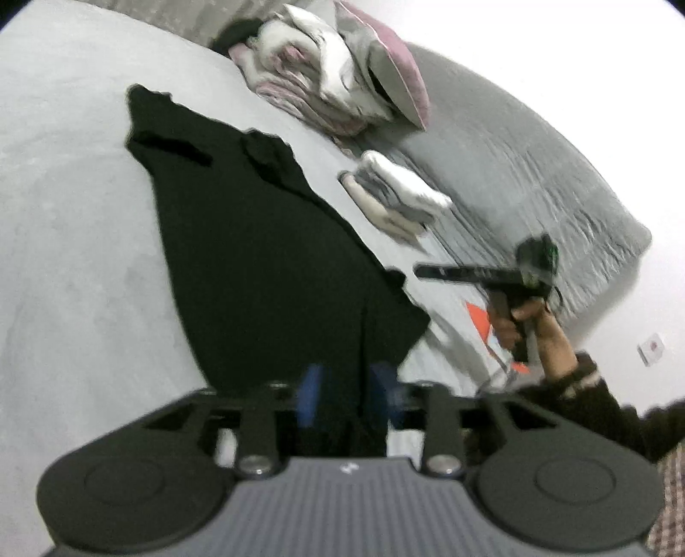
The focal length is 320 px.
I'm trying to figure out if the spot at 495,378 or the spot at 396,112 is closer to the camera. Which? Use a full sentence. Between the spot at 495,378 and the spot at 396,112, the one more in the foreground is the spot at 495,378.
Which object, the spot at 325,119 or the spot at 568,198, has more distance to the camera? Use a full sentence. Of the two, the spot at 325,119 and the spot at 568,198, the farther is the spot at 325,119.
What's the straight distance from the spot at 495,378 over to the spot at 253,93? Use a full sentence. The spot at 495,378 and the spot at 253,93 sit about 1.071 metres from each other.
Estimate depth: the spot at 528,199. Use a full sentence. Measured from the camera, the spot at 528,199 is 0.907 metres away.
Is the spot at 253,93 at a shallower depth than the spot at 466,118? yes
